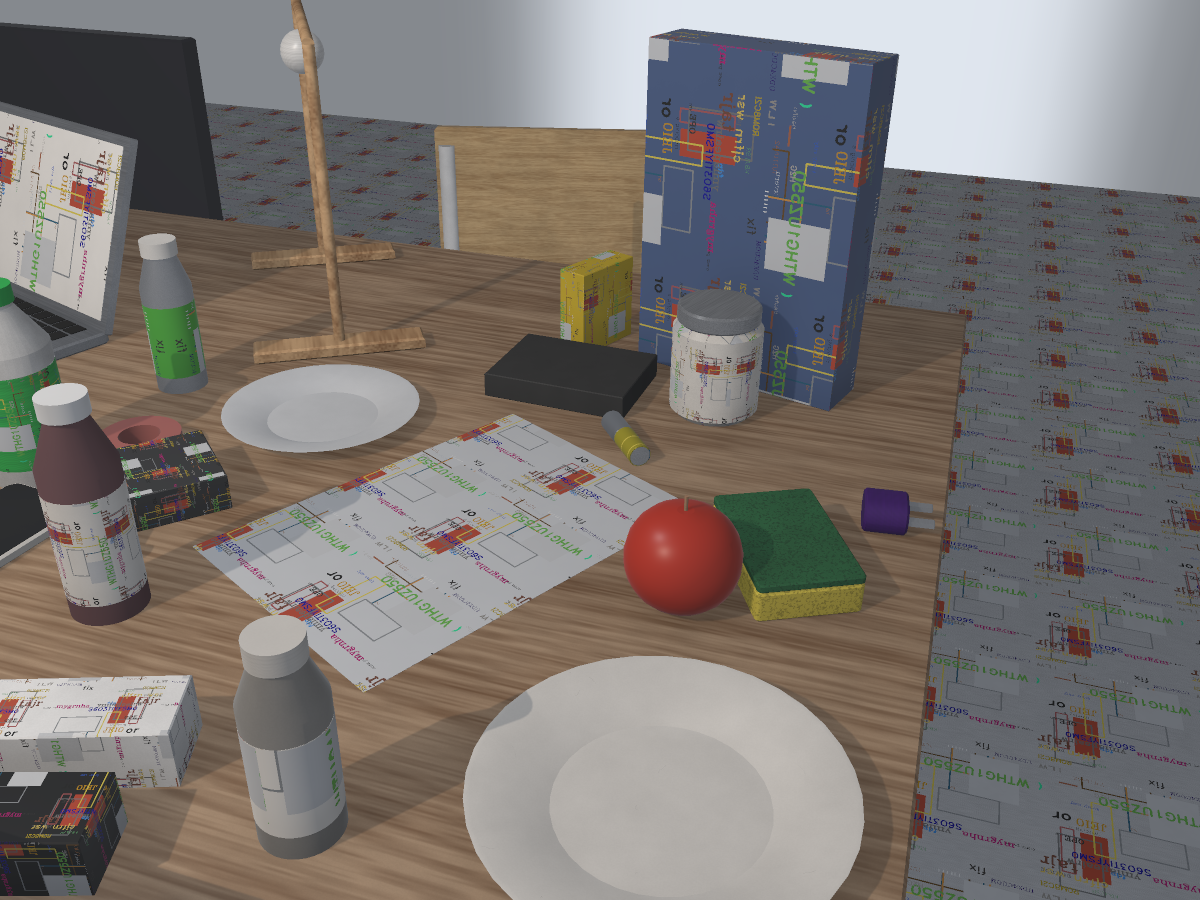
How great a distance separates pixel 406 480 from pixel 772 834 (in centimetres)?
42.3

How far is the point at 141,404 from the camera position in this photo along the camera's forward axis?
980 mm

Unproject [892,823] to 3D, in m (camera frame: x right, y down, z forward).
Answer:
(0.151, 0.193, 0.580)

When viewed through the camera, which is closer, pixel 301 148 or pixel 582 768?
pixel 582 768

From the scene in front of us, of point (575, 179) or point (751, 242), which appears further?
point (575, 179)

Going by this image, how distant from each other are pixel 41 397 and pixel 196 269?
65.4cm

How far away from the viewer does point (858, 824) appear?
1.823ft

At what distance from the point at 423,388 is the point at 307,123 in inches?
15.60

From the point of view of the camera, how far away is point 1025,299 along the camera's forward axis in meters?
3.606

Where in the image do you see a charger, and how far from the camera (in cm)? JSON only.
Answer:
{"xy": [891, 512], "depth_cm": 80.3}

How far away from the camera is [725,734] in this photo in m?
0.627

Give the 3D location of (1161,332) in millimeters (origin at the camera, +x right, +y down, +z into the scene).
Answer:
(1690, -354, 3385)

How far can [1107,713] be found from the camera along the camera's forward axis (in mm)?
1923

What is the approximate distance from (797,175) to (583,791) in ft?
1.779

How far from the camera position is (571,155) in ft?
6.468

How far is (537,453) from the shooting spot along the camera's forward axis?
91.3cm

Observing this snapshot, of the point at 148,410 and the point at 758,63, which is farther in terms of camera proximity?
the point at 148,410

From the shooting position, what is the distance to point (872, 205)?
3.049 ft
